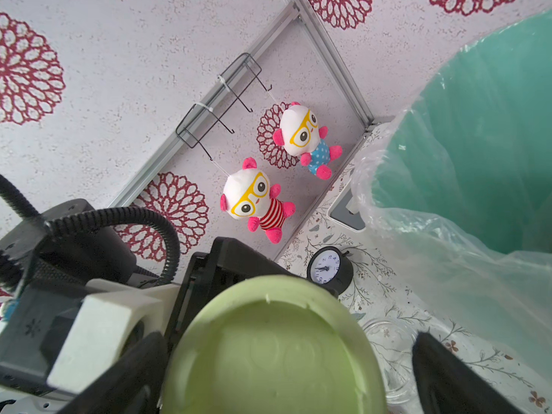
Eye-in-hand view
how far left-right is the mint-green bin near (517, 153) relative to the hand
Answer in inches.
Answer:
About 9.7 inches right.
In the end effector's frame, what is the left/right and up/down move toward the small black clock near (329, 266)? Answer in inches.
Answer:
You'd move 3.0 inches right and 9.5 inches down.
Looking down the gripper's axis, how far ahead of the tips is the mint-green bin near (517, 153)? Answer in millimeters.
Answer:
209 millimeters along the approach axis.
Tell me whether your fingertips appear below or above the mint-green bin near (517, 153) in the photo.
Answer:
In the photo, the fingertips are below the mint-green bin near (517, 153).
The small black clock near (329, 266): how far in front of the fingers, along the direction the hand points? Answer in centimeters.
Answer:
The small black clock near (329, 266): 33.9 centimeters.
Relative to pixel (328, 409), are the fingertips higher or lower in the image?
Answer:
In the image, the fingertips appear higher than pixel (328, 409).
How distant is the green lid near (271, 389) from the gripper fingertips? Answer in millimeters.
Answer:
The gap is 14 millimeters.
